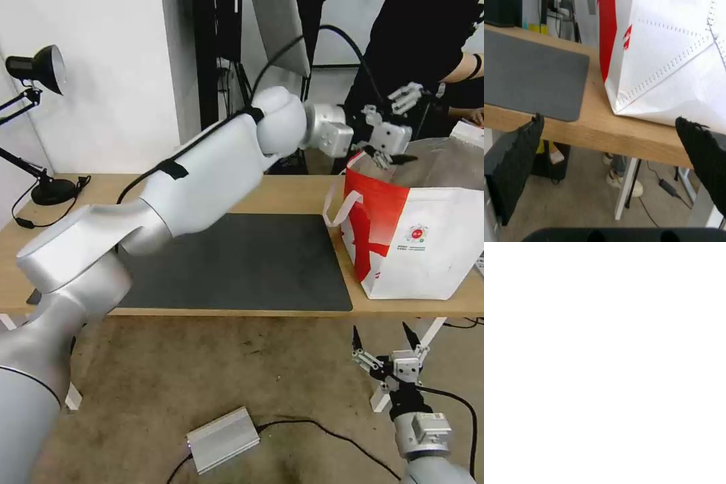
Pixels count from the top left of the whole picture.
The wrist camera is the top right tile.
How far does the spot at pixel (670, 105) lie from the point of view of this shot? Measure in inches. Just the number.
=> 8.6
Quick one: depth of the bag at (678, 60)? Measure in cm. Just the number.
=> 20.5
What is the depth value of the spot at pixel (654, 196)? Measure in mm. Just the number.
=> 1314
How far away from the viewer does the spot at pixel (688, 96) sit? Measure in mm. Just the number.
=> 214
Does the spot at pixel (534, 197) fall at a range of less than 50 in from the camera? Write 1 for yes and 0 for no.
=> 1
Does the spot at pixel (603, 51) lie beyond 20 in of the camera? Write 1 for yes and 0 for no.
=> 0
